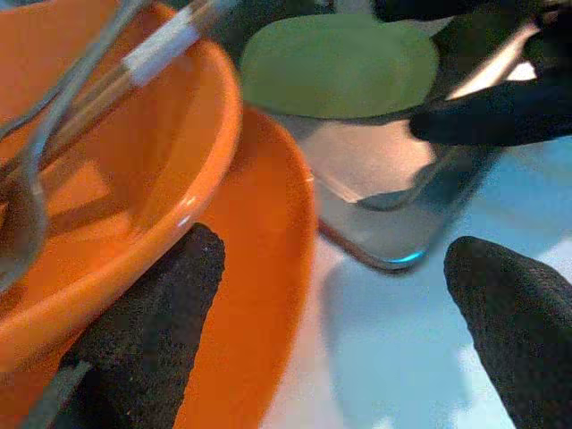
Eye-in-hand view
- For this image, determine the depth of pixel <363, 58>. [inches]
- Estimated at 11 in.
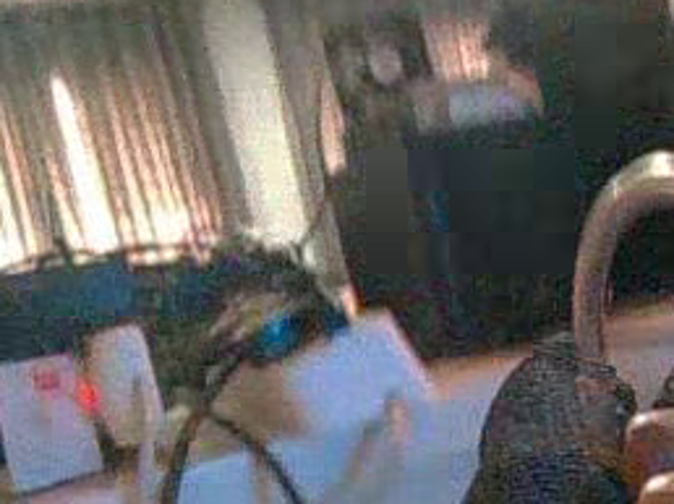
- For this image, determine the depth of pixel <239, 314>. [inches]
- Estimated at 23 in.
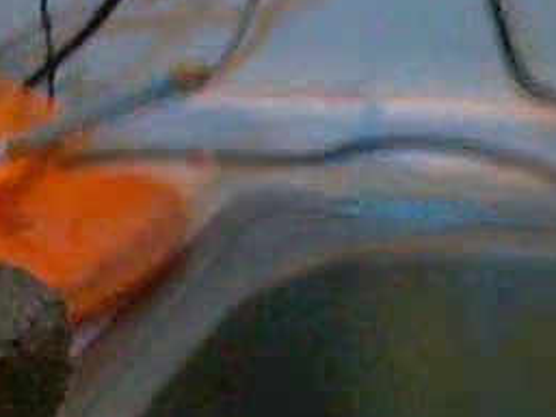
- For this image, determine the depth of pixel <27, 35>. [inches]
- Estimated at 20 in.
